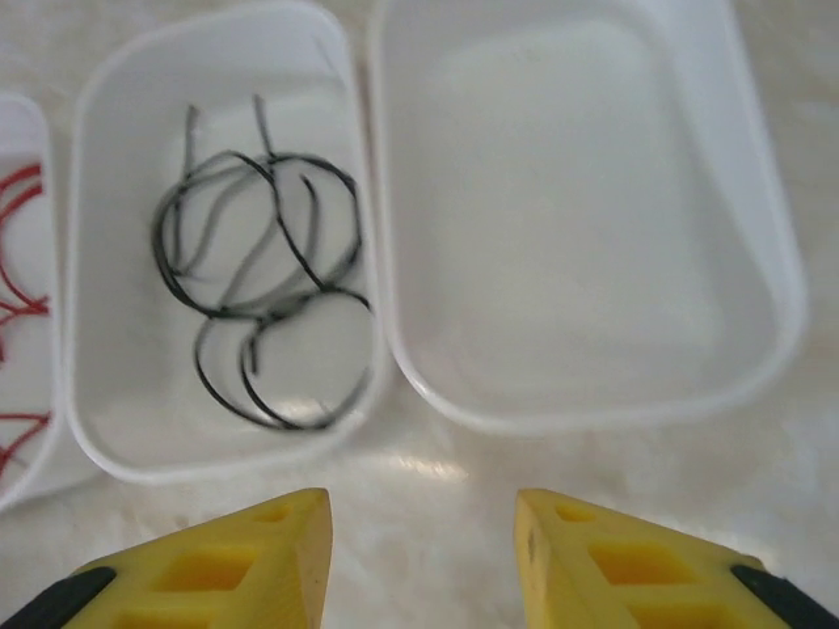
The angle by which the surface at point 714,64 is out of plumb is 3°.
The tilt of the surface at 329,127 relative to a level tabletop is 5°.
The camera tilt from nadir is 18°.
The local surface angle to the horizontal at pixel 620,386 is 2°.
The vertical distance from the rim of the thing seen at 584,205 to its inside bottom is 2.5 inches.
